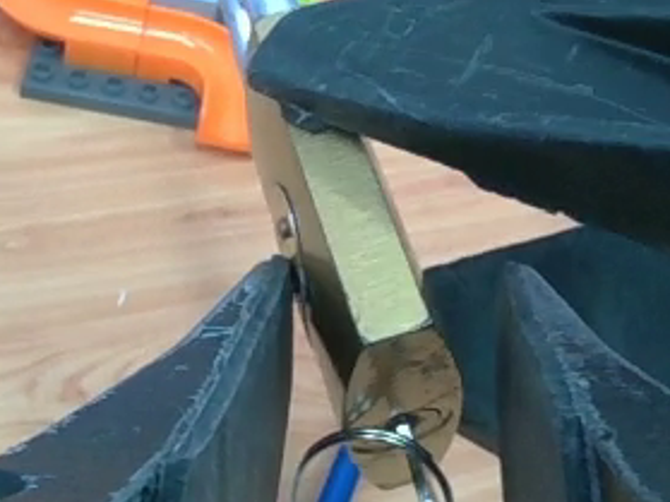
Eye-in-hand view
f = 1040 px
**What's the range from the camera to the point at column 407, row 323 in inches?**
5.0 inches

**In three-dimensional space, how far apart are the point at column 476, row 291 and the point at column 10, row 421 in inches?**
10.0 inches

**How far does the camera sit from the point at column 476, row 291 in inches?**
7.3 inches

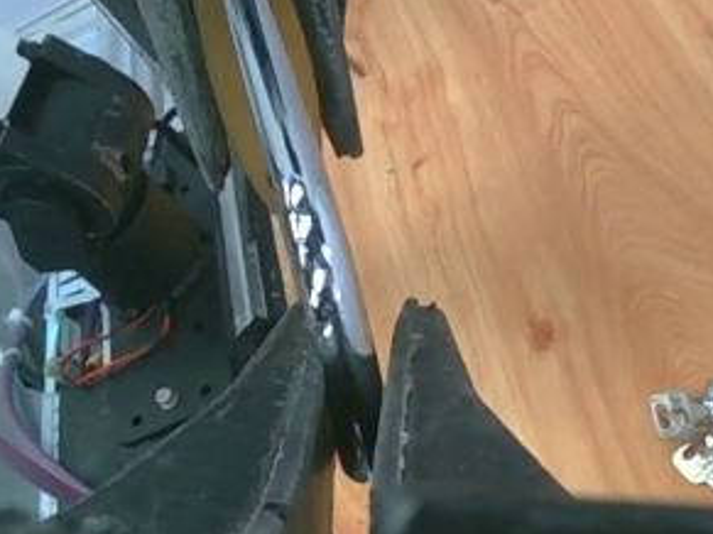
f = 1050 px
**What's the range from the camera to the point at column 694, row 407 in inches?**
15.8 inches

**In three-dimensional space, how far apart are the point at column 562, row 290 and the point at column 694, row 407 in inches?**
3.6 inches

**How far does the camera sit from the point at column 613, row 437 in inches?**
16.8 inches

